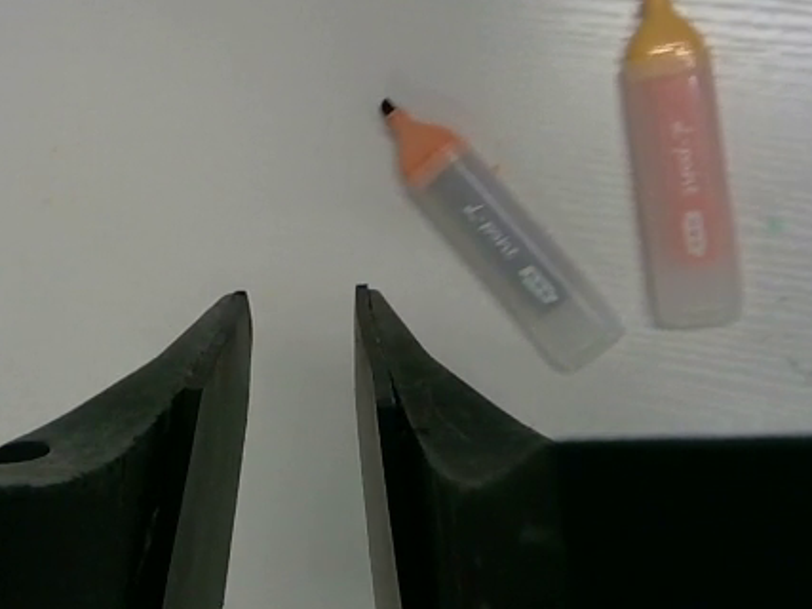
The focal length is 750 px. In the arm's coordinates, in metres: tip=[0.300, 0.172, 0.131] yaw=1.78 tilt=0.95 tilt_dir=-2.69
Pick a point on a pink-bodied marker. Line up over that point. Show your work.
Pink-bodied marker: pixel (676, 181)
Spot straight below the gripper: (415, 279)
Error right in the picture: about 0.080 m
Error up in the picture: about 0.028 m
Picture right, in the arm's axes = (cos(yaw), sin(yaw)) = (cos(1.78), sin(1.78)) = (-0.208, 0.978)
Picture up, in the arm's axes = (-sin(yaw), cos(yaw)) = (-0.978, -0.208)
Move = error right * picture right + error up * picture up = 0.080 * (-0.208, 0.978) + 0.028 * (-0.978, -0.208) = (-0.044, 0.072) m
New position = tip + move = (0.300, 0.172) + (-0.044, 0.072) = (0.256, 0.244) m
Distance to move = sqrt((-0.044)^2 + 0.072^2) = 0.084 m
Lined up before the move (within 0.02 m)? 0.084 >= 0.02, so no
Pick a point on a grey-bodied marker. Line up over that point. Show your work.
Grey-bodied marker: pixel (506, 250)
Spot straight below the gripper: (415, 279)
Error right in the picture: about 0.031 m
Error up in the picture: about 0.010 m
Picture right, in the arm's axes = (cos(yaw), sin(yaw)) = (cos(1.78), sin(1.78)) = (-0.208, 0.978)
Picture up, in the arm's axes = (-sin(yaw), cos(yaw)) = (-0.978, -0.208)
Move = error right * picture right + error up * picture up = 0.031 * (-0.208, 0.978) + 0.010 * (-0.978, -0.208) = (-0.016, 0.028) m
New position = tip + move = (0.300, 0.172) + (-0.016, 0.028) = (0.284, 0.200) m
Distance to move = sqrt((-0.016)^2 + 0.028^2) = 0.032 m
Lined up before the move (within 0.02 m)? 0.032 >= 0.02, so no
